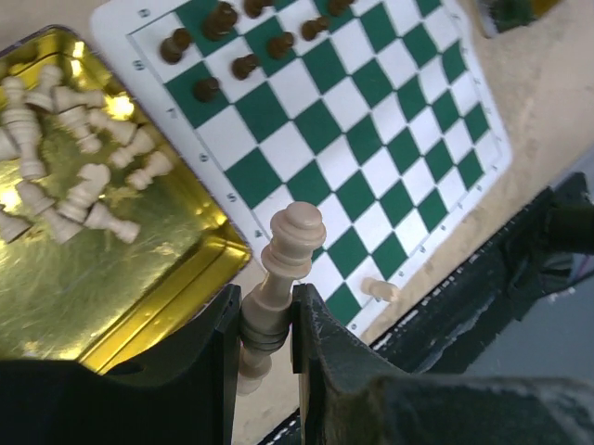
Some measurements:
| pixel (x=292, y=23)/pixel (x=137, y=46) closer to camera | Pixel (x=137, y=46). |
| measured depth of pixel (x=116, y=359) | 26.2 cm. |
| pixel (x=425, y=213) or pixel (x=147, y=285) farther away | Pixel (x=425, y=213). |
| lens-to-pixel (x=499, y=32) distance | 43.4 cm. |
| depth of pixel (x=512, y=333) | 50.3 cm. |
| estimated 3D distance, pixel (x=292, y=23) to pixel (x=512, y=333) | 44.8 cm. |
